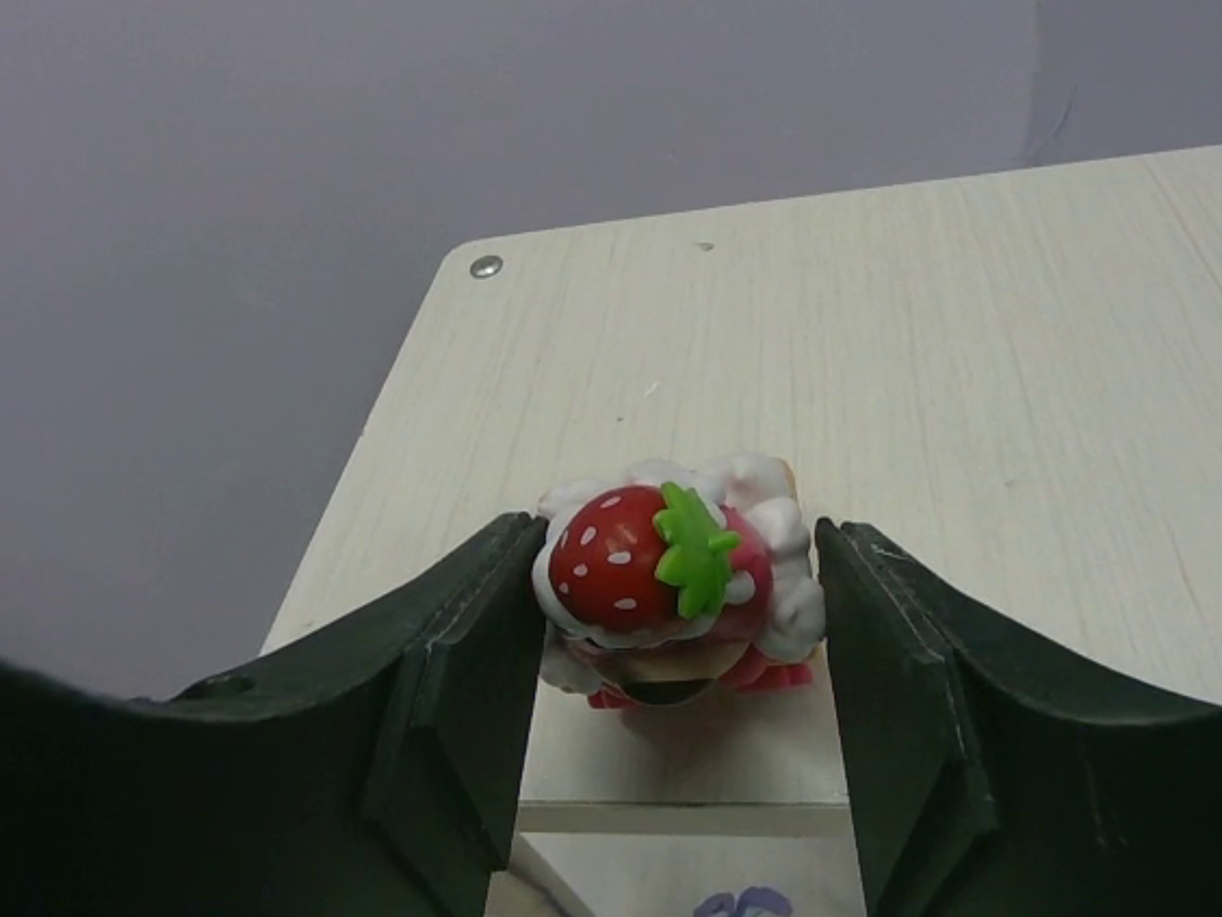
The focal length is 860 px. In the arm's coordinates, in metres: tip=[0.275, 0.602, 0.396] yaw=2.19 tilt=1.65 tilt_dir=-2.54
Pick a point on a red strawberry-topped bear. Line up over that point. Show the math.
Red strawberry-topped bear: at (651, 551)
Where the gripper would land: (672, 501)
Offset right in the image ≈ 0.003 m
Offset up in the image ≈ -0.028 m
Image right, in the arm's axes = (cos(yaw), sin(yaw)) = (cos(2.19), sin(2.19)) = (-0.580, 0.814)
Image up, in the arm's axes = (-sin(yaw), cos(yaw)) = (-0.814, -0.580)
Move = offset right × image right + offset up × image up = 0.003 × (-0.580, 0.814) + (-0.028) × (-0.814, -0.580) = (0.021, 0.019) m
New position = tip + move = (0.275, 0.602) + (0.021, 0.019) = (0.296, 0.621) m
Length of the move = √(0.021² + 0.019²) = 0.028 m
Lined up before moving (within 0.02 m)? 0.028 ≥ 0.02, so no
